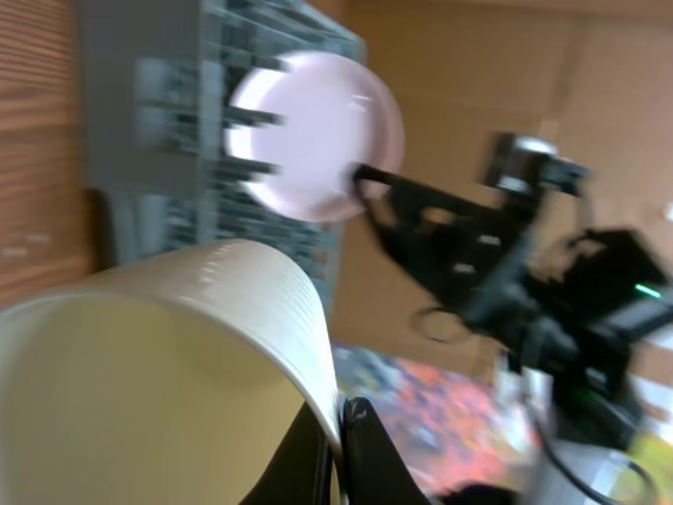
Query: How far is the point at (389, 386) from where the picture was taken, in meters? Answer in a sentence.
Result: Looking through the camera, the point at (389, 386) is about 1.107 m away.
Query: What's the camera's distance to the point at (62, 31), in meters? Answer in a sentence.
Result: The camera sees the point at (62, 31) at a depth of 0.304 m.
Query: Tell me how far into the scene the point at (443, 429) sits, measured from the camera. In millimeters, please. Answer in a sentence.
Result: Relative to the camera, the point at (443, 429) sits at a depth of 1092 mm.
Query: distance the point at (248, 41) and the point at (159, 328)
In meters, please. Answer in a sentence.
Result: Measured in 3D, the distance from the point at (248, 41) to the point at (159, 328) is 0.379 m.
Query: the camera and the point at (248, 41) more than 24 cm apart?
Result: yes
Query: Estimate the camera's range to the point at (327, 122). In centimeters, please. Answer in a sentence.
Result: The point at (327, 122) is at a depth of 50.2 cm.
